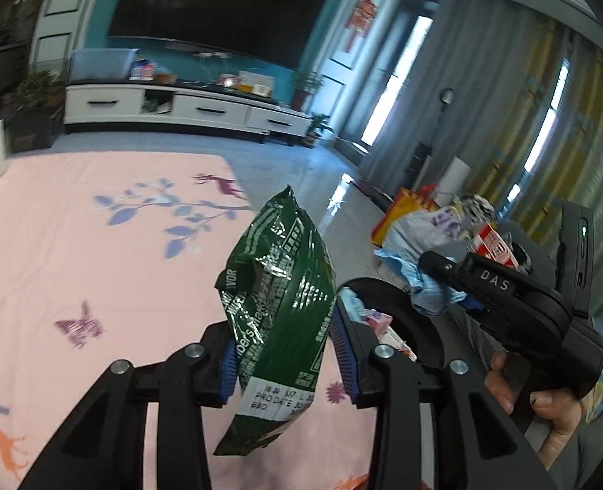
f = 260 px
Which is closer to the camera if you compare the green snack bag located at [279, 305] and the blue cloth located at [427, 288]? green snack bag
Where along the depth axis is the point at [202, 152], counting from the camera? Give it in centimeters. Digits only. 151.6
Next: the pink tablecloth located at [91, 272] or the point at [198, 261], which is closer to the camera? pink tablecloth located at [91, 272]
